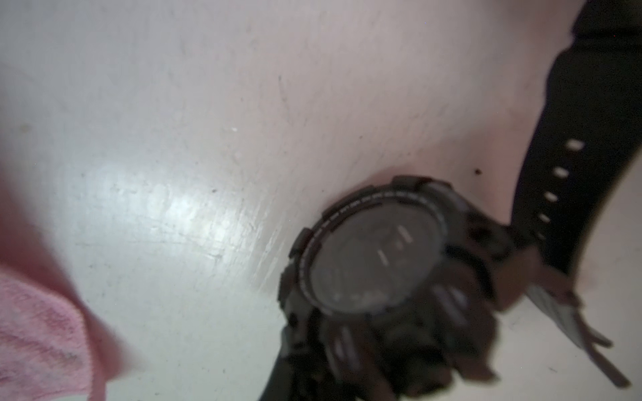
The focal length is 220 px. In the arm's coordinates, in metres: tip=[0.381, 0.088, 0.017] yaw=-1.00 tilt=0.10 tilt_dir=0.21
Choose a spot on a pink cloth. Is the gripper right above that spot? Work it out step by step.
Pink cloth: pixel (50, 364)
Spot straight below the gripper: (311, 315)
Gap right in the image ≈ -0.131 m
Gap up in the image ≈ -0.031 m
Image right, in the arm's axes = (cos(yaw), sin(yaw)) = (cos(-1.00), sin(-1.00)) = (0.540, -0.841)
Image up, in the arm's axes = (-sin(yaw), cos(yaw)) = (0.841, 0.540)
Move = gap right × image right + gap up × image up = -0.131 × (0.540, -0.841) + (-0.031) × (0.841, 0.540) = (-0.097, 0.093) m
New position = tip + move = (0.381, 0.088) + (-0.097, 0.093) = (0.284, 0.181) m
Distance to move = √((-0.097)² + 0.093²) = 0.134 m
Lined up (within 0.02 m)? 0.134 ≥ 0.02, so no
